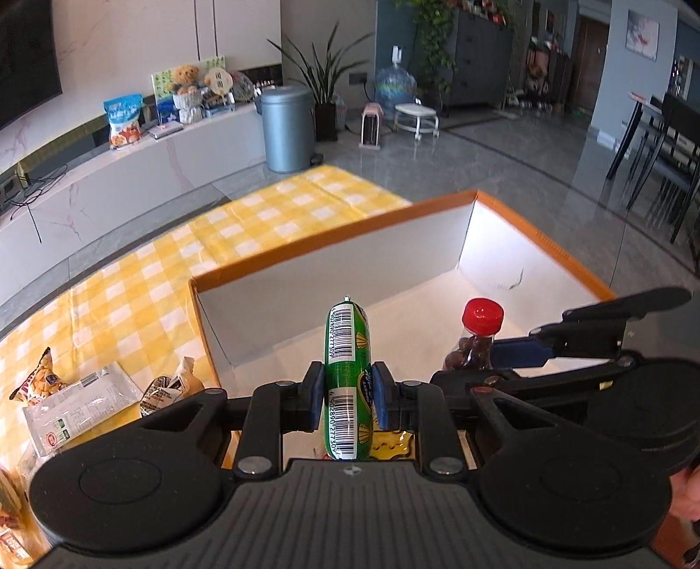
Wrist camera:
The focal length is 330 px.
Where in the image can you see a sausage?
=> (348, 350)
